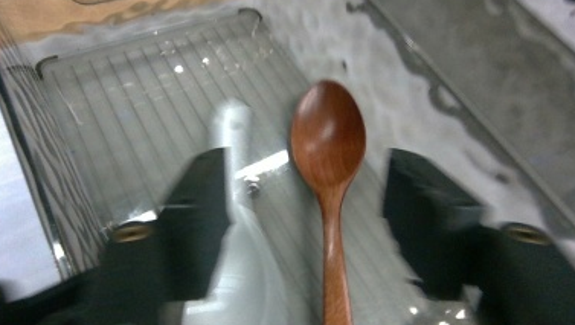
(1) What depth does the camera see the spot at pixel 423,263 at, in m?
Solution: 0.081
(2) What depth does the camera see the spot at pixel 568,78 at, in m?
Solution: 0.181
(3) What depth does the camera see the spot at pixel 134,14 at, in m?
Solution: 0.198
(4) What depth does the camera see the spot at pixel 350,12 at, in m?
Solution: 0.173
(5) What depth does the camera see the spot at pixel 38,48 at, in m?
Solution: 0.181
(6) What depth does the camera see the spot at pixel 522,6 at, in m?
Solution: 0.185
